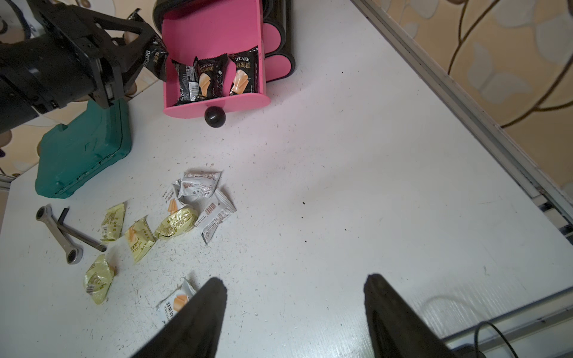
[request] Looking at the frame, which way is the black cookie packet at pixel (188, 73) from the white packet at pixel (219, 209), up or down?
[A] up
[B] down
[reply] A
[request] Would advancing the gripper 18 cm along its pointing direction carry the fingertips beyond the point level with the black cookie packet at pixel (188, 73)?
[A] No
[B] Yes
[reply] A
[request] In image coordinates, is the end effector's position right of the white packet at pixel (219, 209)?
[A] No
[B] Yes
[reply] B
